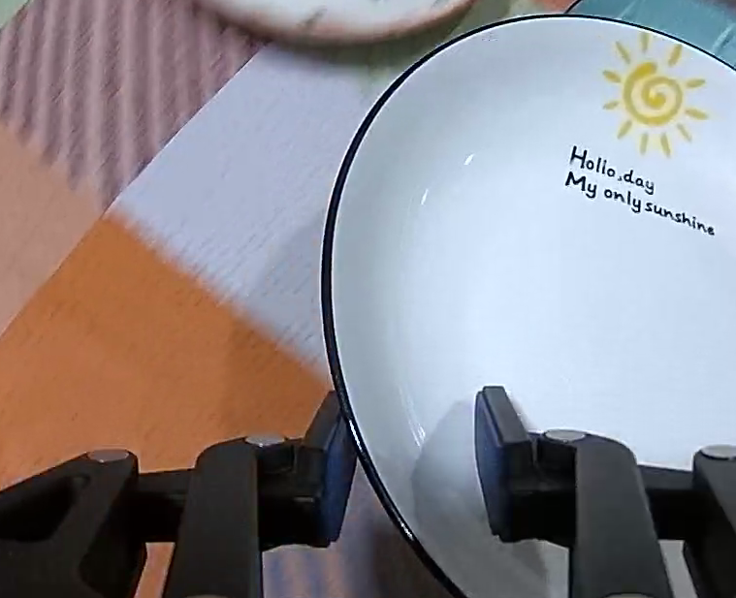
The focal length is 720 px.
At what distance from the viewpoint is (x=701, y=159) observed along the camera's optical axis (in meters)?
0.205

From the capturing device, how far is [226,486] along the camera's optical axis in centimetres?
9.1

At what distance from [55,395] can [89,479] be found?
18.5cm

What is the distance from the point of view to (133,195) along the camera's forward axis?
0.292m

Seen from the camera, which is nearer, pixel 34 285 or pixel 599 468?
pixel 599 468

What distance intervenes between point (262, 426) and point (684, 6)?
0.320m

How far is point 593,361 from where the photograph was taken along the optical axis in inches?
7.16

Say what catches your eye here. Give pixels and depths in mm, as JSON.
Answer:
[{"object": "white sun plate", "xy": [607, 275], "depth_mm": 191}, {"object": "patchwork tablecloth", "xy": [135, 258], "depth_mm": 282}]

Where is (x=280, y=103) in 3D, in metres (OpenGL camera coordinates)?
(-0.041, 0.089, -0.322)

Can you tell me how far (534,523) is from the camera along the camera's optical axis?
10.5 centimetres

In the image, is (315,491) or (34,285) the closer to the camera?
(315,491)

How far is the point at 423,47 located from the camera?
1.153ft

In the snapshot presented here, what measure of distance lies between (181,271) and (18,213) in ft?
0.252

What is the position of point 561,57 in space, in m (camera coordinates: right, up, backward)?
(0.056, 0.069, -0.196)

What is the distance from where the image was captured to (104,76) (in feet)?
1.019

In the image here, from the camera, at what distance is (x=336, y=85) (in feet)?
1.088

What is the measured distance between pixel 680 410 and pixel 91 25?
1.007 feet

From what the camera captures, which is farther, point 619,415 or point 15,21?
point 15,21
